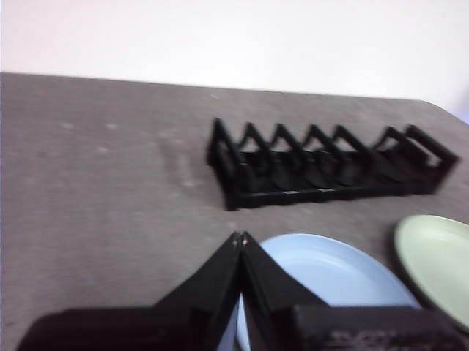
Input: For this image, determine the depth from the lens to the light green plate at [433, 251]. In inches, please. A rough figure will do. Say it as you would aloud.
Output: Eighteen inches
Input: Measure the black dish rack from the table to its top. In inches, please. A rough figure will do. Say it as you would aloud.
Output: Three inches
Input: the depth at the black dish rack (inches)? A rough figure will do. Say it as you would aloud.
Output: Nineteen inches
